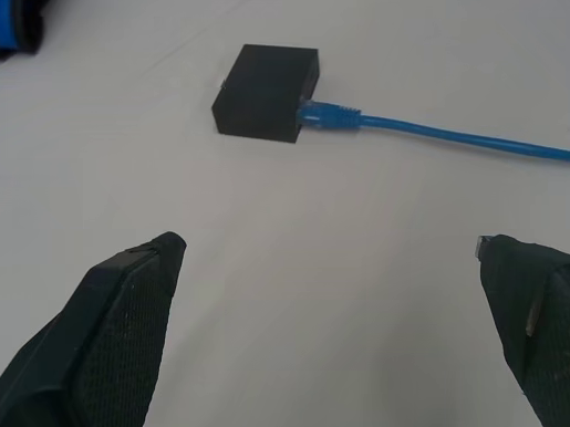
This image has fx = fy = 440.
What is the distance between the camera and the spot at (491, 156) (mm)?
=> 186mm
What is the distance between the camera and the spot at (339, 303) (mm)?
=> 151mm
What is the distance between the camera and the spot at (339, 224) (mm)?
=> 180mm
